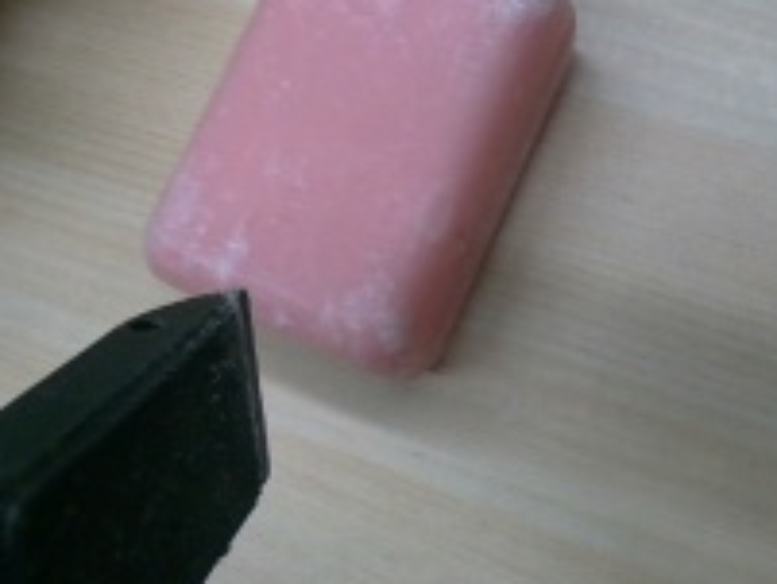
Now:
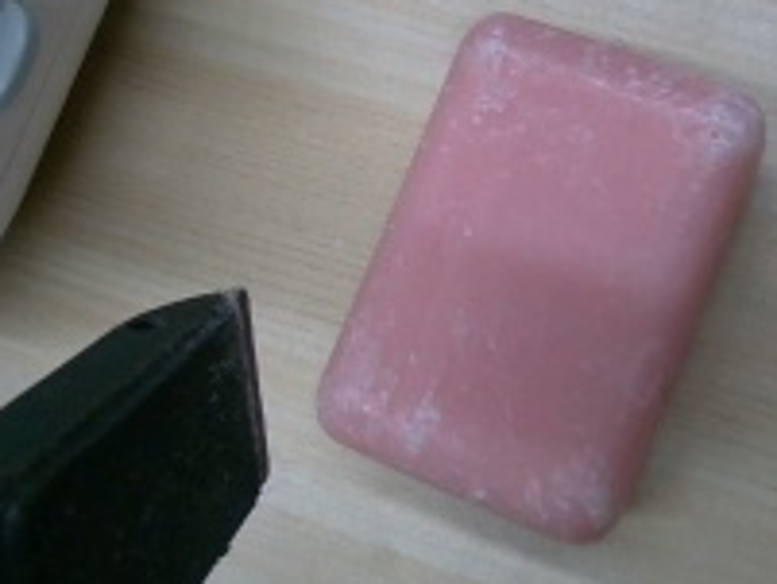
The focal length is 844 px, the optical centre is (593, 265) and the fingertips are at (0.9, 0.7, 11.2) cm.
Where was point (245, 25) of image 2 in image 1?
out of view
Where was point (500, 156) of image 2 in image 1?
[318, 19]
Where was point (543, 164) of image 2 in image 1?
[355, 24]
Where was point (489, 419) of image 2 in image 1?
[292, 249]
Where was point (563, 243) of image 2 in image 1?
[369, 93]
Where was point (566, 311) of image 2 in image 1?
[367, 151]
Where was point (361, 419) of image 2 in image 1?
[179, 252]
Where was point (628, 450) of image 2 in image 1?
[420, 281]
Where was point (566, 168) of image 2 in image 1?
[375, 27]
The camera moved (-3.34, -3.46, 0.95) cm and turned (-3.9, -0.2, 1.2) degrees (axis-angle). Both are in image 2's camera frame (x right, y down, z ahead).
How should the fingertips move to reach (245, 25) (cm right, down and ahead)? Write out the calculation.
In image 1: out of view, so can't triangulate
Depth by eye ≈ 17.4 cm
Right of the camera = (x − centre x) × depth / focal length = (245 − 593) × 17.4 / 844 = -7.2 cm
Down from the camera = (y − centre y) × depth / focal length = (25 − 265) × 17.4 / 844 = -4.9 cm
From the fingertips = (right, down, depth) − fingertips = (-7.2, -4.9, 17.4) − (0.9, 0.7, 11.2) = (-8.1, -5.6, 6.2) cm
Is that point where the fingertips would close? no
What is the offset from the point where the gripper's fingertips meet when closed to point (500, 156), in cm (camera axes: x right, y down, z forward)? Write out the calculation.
In image 1: (318, 19)
Lens distortion: small
Corrected for the turn = (318, 19) rotated by (3.9, 0.2, -1.2) degrees = (309, -38)
Parallax in y = -38 − 156 = -194 px
Pixels from centre = -38 − 265 = -303 px
Depth = (focal length × move down − pixels from centre × move ahead) / parallax = (844 × (-3.46) − (-303) × 0.95) / (-194) = (-2920.24 − (-287.85)) / (-194) = -2632.39 / (-194) = 13.6 cm
Right of the camera = (x − centre x) × depth / focal length = (500 − 593) × 13.6 / 844 = -1.5 cm
Down from the camera = (y − centre y) × depth / focal length = (156 − 265) × 13.6 / 844 = -1.8 cm
From the fingertips = (right, down, depth) − fingertips = (-1.5, -1.8, 13.6) − (0.9, 0.7, 11.2) = (-2.4, -2.5, 2.4) cm
Is that point where the fingertips would close? no
